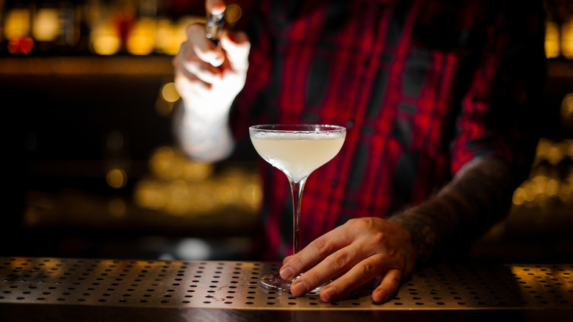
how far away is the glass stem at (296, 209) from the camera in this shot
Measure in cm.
88.2
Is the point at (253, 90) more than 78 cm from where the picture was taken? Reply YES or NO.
YES
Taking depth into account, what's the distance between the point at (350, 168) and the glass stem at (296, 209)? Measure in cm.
37.7
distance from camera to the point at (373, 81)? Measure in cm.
124.0
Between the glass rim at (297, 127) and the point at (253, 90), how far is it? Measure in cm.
42.8
